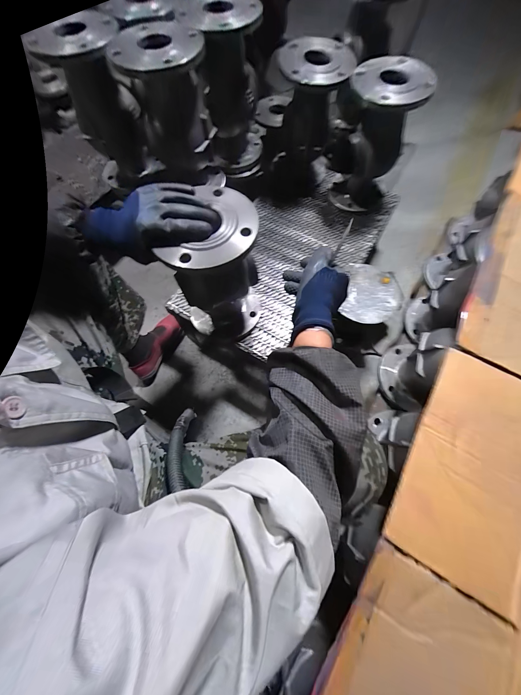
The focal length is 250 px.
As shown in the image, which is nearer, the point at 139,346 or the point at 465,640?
the point at 465,640

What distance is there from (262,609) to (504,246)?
1.984 feet

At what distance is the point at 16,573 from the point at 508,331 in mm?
558

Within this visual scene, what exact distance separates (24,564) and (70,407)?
15.2 cm

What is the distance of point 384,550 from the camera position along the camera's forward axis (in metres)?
0.28

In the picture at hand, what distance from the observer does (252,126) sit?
87.9 cm

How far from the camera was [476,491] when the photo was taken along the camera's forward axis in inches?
12.03

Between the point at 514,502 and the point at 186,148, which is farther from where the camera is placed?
the point at 186,148

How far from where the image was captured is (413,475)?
1.041ft

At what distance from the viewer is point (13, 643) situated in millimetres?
85

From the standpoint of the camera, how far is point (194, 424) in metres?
0.66

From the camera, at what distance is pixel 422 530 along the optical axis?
289 mm

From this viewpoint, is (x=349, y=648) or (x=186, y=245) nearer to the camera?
(x=349, y=648)

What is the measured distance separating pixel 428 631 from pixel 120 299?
2.416 ft

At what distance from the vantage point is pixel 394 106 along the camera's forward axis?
0.51 m

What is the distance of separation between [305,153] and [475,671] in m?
0.97

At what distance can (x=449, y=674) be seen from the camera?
244mm

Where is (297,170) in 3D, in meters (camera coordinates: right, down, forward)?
(0.115, -0.550, 0.783)

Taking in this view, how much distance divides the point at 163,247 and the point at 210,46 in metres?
0.50

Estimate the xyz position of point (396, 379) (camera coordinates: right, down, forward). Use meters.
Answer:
(0.337, 0.080, 0.625)

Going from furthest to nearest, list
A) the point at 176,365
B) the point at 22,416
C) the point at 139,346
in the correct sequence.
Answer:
the point at 176,365
the point at 139,346
the point at 22,416

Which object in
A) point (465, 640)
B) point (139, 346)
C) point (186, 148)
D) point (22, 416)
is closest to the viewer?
point (22, 416)

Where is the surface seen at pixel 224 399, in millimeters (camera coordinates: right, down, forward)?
(-109, 158, 772)
